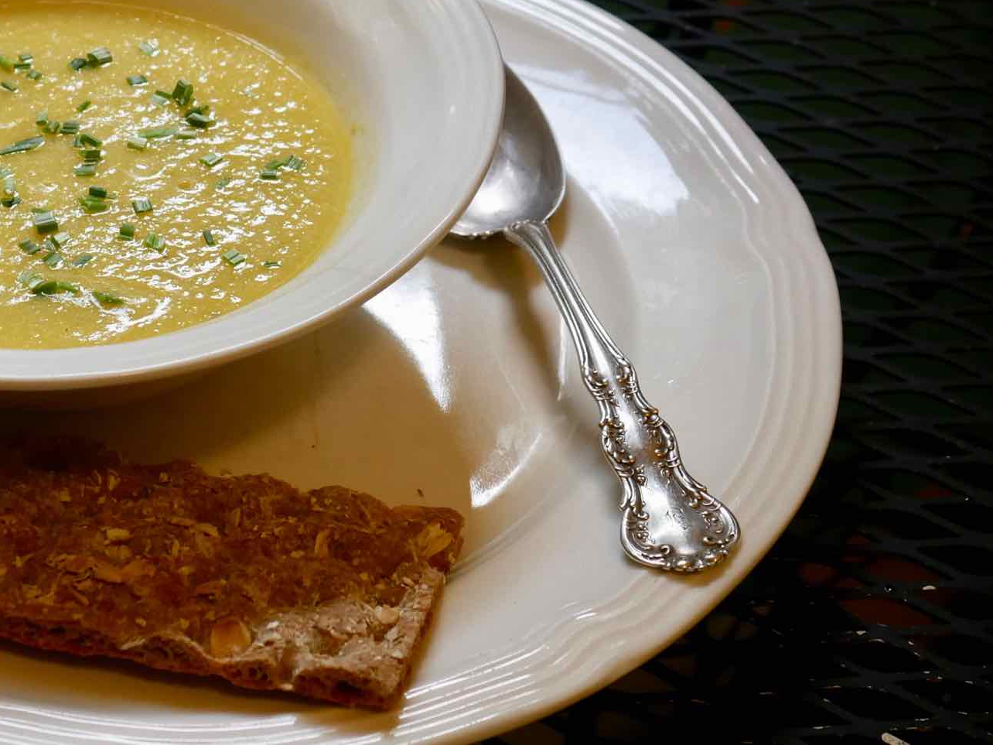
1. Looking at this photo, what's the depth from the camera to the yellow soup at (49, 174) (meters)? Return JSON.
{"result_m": 0.447}
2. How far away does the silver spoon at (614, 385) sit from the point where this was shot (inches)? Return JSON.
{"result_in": 16.1}
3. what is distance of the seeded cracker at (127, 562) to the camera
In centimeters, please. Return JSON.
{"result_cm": 37.6}
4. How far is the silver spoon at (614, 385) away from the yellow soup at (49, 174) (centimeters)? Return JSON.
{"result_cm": 12.6}
